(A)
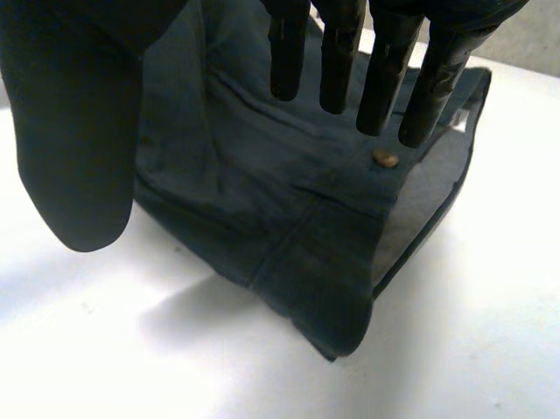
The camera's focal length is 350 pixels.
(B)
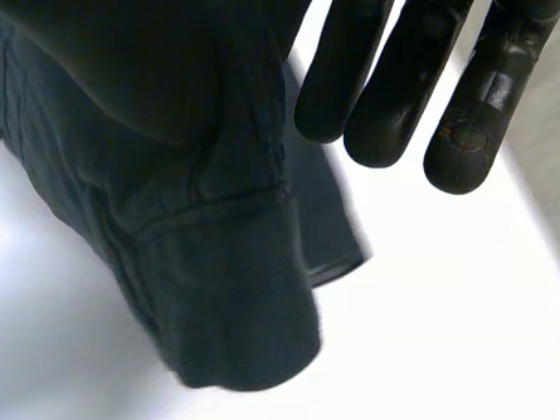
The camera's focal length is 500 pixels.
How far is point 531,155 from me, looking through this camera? 71.9 cm
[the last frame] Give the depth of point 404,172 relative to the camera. 60.0 cm
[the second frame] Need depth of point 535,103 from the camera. 70.2 cm
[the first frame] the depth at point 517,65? 59.3 cm
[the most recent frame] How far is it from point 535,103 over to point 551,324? 31.4 cm
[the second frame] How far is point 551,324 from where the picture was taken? 65.1 cm
